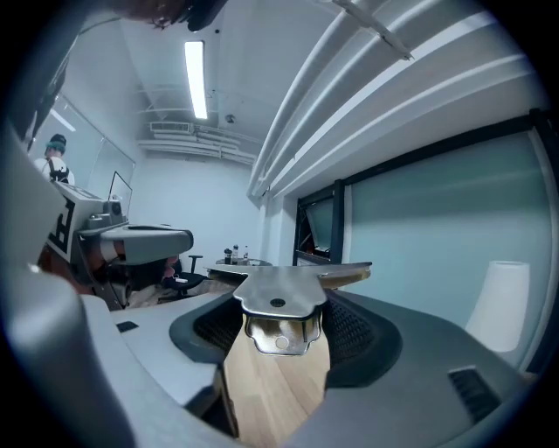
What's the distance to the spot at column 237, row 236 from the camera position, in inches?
113.9
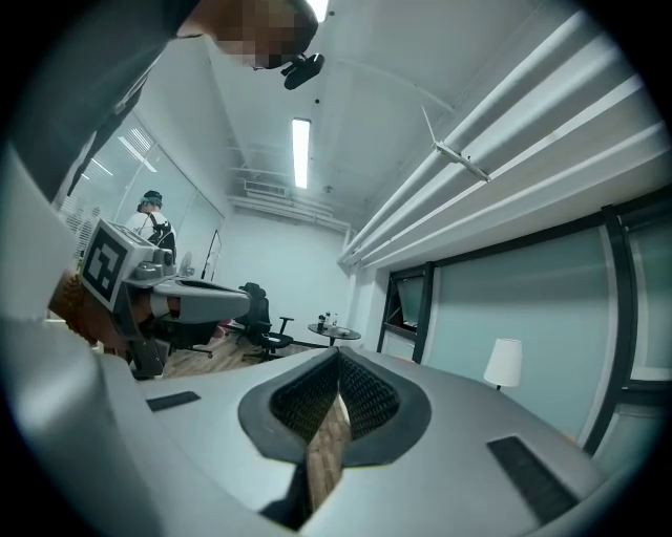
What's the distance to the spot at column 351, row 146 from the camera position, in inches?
80.2
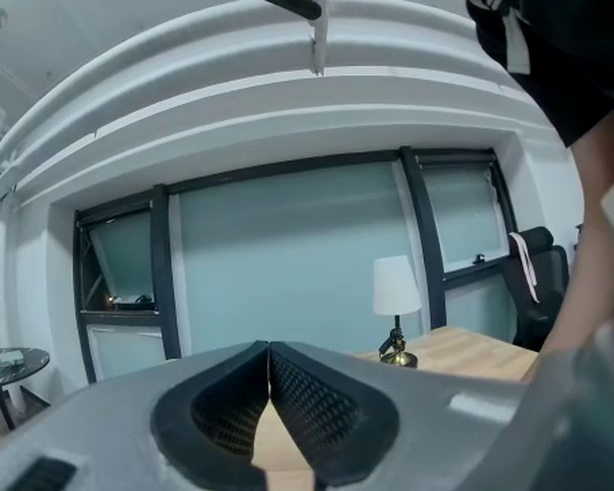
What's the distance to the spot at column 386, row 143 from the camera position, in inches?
47.4
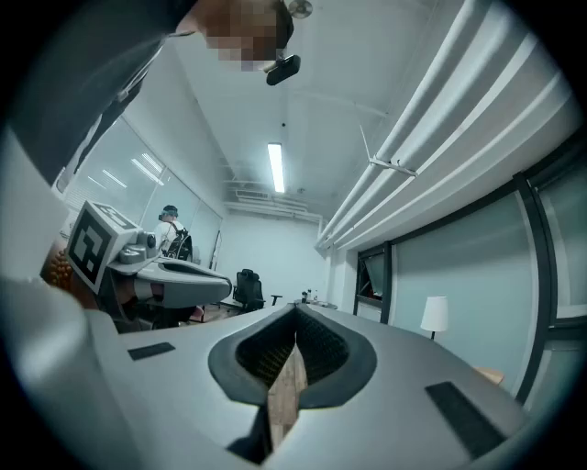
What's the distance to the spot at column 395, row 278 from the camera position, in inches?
61.5
